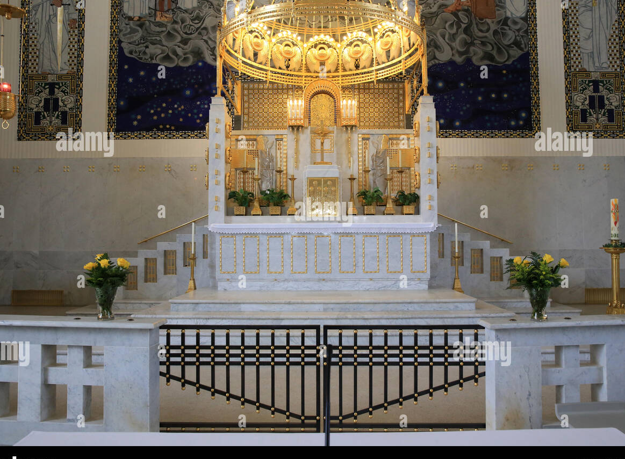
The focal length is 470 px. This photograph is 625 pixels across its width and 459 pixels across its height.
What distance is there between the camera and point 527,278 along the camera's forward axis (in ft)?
15.4

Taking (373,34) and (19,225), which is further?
(19,225)

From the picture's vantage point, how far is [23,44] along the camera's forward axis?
1350 centimetres

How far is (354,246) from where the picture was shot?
32.9 ft

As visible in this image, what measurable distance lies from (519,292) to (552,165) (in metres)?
4.42

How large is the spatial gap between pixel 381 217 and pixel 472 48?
6638 millimetres

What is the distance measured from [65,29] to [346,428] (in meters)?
13.8

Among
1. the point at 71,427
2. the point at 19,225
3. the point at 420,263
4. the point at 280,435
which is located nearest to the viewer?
the point at 280,435

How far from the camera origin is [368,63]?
11242mm

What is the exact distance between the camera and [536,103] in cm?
1319

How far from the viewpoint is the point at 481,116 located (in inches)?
521

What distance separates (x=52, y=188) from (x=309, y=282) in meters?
8.11

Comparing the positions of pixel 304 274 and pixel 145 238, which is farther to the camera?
pixel 145 238

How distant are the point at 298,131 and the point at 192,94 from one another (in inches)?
152

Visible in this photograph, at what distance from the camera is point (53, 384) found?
168 inches

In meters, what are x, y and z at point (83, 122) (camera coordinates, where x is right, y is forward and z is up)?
(-6.40, 13.39, 2.98)

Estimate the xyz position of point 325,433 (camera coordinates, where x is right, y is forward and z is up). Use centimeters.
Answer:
(6, 210, -92)

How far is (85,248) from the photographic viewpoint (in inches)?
516

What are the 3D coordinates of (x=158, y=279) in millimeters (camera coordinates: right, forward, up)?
(-3519, 10850, -1144)

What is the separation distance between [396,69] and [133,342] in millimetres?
8785

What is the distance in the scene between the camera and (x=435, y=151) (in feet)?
33.6

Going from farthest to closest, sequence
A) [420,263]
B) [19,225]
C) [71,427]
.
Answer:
[19,225]
[420,263]
[71,427]

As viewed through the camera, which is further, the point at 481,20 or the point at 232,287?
the point at 481,20
